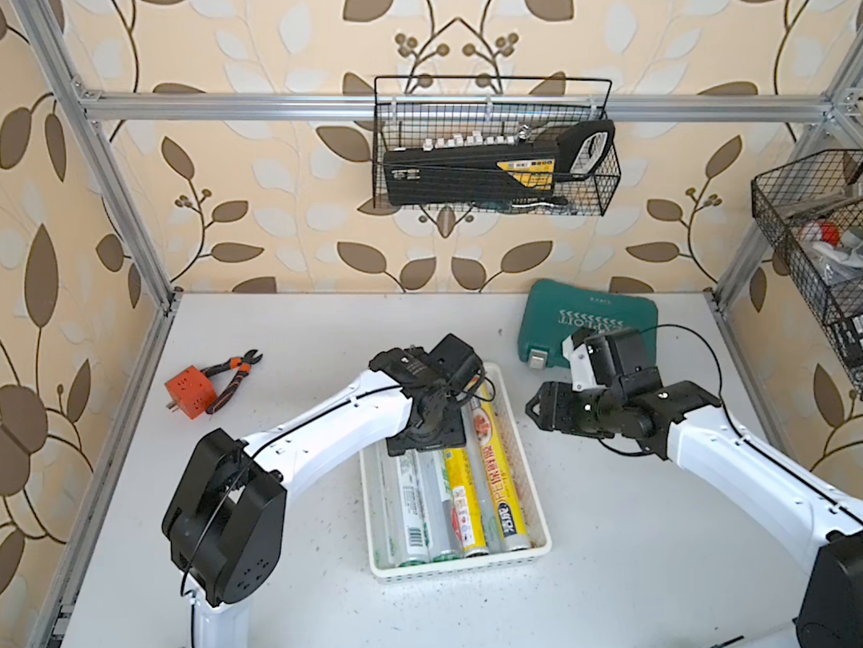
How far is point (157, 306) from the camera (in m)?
1.261
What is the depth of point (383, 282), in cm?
123.5
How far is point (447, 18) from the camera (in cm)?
85.0
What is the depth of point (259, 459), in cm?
49.7
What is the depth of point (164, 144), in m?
1.006
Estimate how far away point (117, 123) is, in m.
0.977
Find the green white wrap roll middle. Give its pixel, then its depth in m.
(385, 521), 0.872 m
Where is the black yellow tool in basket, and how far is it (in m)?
(530, 165), 0.823 m
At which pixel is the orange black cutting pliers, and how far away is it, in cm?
(242, 366), 110.2 cm
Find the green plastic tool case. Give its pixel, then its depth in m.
(550, 313), 1.155 m
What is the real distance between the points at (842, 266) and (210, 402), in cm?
96.8
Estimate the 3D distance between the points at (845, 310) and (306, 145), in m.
0.824
